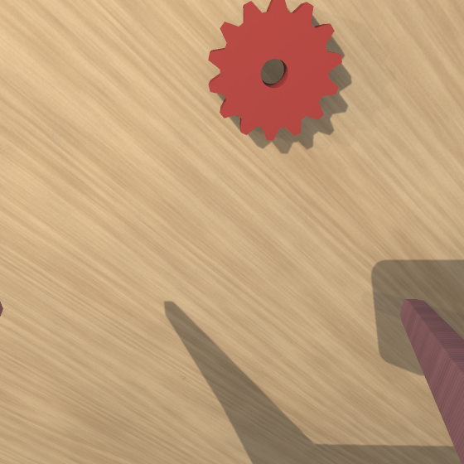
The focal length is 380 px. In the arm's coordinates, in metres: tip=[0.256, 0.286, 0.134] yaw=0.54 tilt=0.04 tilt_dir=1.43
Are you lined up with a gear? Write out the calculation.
Gear: pixel (297, 76)
Going straight down, the gripper lands at: (210, 206)
Offset right in the image ≈ 0.031 m
Offset up in the image ≈ 0.051 m
Image right, in the arm's axes = (cos(yaw), sin(yaw)) = (cos(0.54), sin(0.54)) = (0.858, 0.514)
Image up, in the arm's axes = (-sin(yaw), cos(yaw)) = (-0.514, 0.858)
Move = offset right * image right + offset up * image up = 0.031 * (0.858, 0.514) + 0.051 * (-0.514, 0.858) = (0.000, 0.060) m
Goal = tip + move = (0.256, 0.286) + (0.000, 0.060) = (0.256, 0.346) m
Length of the move = sqrt(0.000^2 + 0.060^2) = 0.060 m
Lined up (within 0.02 m)? 0.060 >= 0.02, so no
